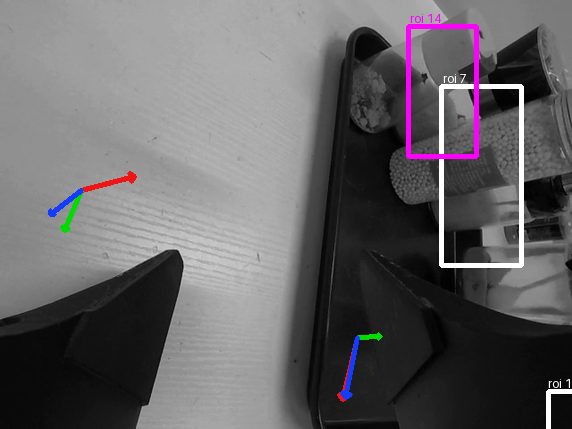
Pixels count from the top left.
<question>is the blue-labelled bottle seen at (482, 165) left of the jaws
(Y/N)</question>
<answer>N</answer>
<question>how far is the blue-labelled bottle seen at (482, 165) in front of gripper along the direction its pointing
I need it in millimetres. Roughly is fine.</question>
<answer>124</answer>
